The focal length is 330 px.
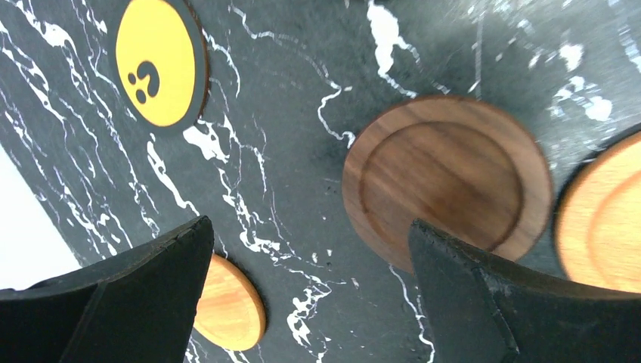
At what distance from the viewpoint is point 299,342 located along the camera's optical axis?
0.236m

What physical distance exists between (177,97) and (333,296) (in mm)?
157

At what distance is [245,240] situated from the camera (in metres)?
0.222

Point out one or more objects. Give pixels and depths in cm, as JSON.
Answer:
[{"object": "dark brown coaster", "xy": [448, 181], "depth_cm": 14.5}]

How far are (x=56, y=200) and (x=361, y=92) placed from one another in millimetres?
330

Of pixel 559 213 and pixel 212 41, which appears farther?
pixel 212 41

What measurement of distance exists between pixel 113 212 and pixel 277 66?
8.39 inches

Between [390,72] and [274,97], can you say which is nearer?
[390,72]

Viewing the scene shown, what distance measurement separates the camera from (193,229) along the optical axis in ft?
0.408

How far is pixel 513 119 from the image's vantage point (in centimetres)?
12.8

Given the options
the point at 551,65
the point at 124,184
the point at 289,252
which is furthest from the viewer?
the point at 124,184

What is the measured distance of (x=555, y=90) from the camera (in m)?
0.120

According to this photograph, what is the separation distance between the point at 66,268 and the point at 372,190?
1.251 ft

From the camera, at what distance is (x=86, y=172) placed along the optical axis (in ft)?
0.913

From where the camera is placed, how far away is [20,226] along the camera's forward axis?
348 millimetres

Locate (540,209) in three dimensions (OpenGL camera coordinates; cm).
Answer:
(9.3, -1.0, -13.2)

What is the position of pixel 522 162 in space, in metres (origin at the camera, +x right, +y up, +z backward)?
(0.083, 0.009, -0.130)

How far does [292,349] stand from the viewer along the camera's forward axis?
0.796 feet
